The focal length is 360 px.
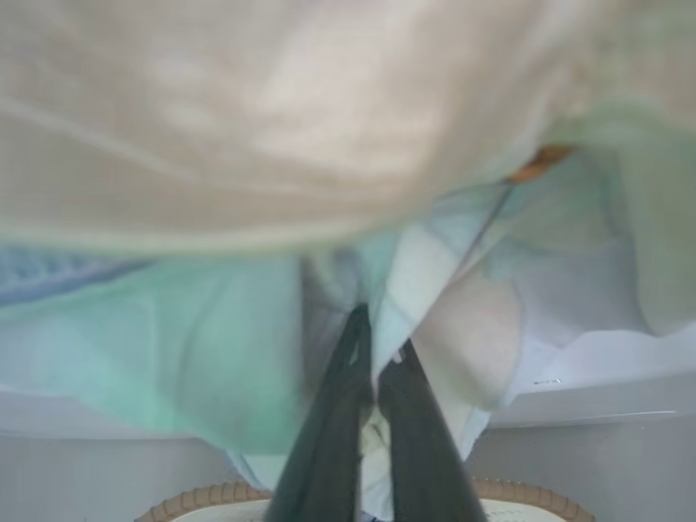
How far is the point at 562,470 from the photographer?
289mm

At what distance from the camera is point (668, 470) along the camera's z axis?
27.9cm

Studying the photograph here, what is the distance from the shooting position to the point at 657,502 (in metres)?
0.269

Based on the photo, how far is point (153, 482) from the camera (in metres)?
0.306

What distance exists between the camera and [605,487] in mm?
279

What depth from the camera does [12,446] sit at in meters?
0.327

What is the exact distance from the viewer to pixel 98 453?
0.324 metres

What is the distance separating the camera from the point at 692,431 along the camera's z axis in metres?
0.292

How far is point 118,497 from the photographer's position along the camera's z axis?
307mm
